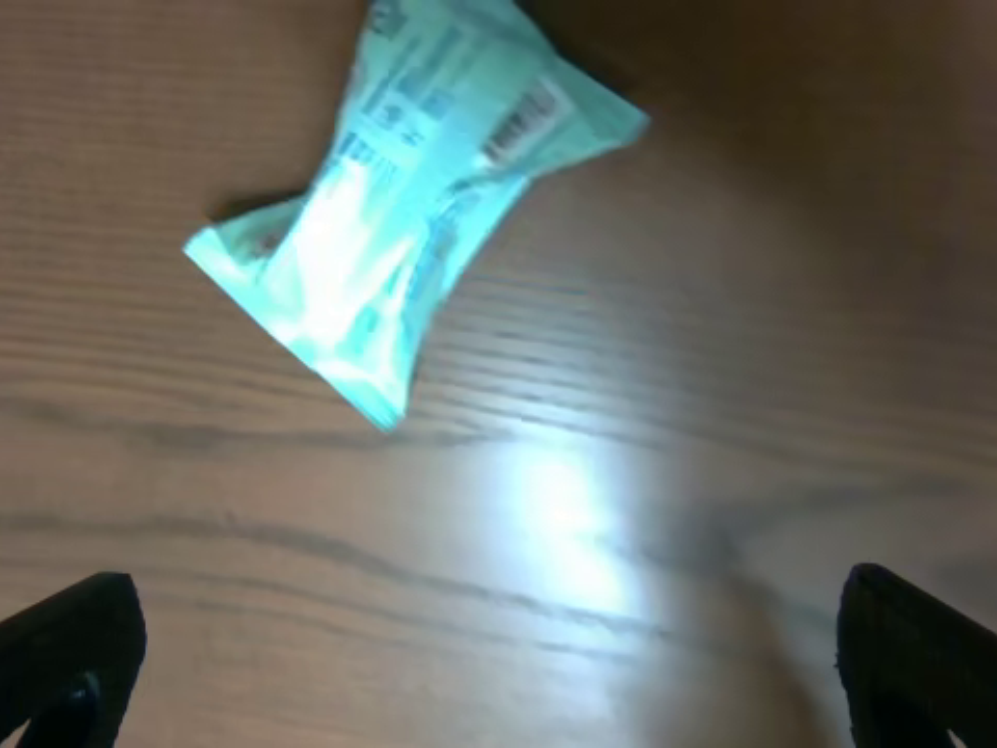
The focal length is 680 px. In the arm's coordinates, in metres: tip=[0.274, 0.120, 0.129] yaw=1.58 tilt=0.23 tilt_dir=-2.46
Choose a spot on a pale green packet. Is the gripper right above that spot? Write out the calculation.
Pale green packet: at (403, 198)
Where the gripper would land: (519, 362)
Offset right in the picture ≈ -0.032 m
Offset up in the picture ≈ 0.054 m
Picture right, in the arm's axes = (cos(yaw), sin(yaw)) = (cos(1.58), sin(1.58)) = (-0.009, 1.000)
Picture up, in the arm's axes = (-sin(yaw), cos(yaw)) = (-1.000, -0.009)
Move = offset right × picture right + offset up × picture up = -0.032 × (-0.009, 1.000) + 0.054 × (-1.000, -0.009) = (-0.054, -0.032) m
New position = tip + move = (0.274, 0.120) + (-0.054, -0.032) = (0.220, 0.088) m
Distance to move = √((-0.054)² + (-0.032)²) = 0.063 m
Lined up (within 0.02 m)? 0.063 ≥ 0.02, so no
